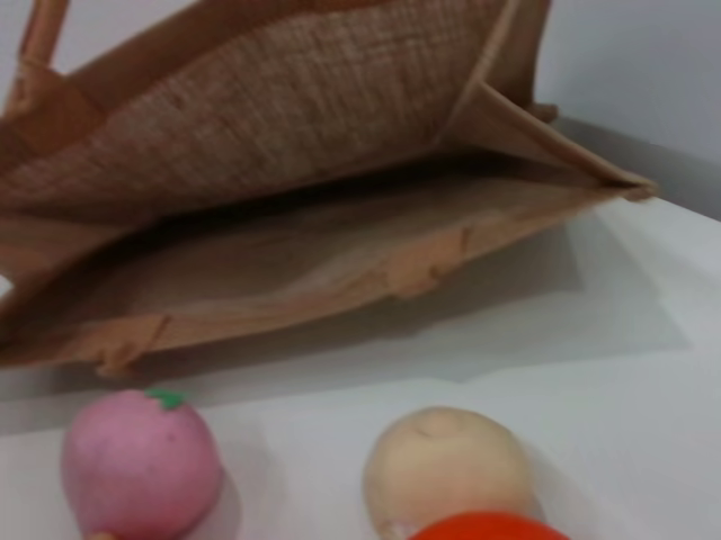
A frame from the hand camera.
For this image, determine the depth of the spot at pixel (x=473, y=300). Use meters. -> approximately 0.380 m
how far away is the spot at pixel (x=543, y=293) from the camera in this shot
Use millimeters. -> approximately 377 mm
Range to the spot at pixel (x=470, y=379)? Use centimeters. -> approximately 32.9 cm
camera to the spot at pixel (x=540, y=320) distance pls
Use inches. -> approximately 14.1 in
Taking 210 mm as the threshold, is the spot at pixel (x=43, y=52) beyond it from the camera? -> yes
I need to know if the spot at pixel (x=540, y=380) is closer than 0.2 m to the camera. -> no
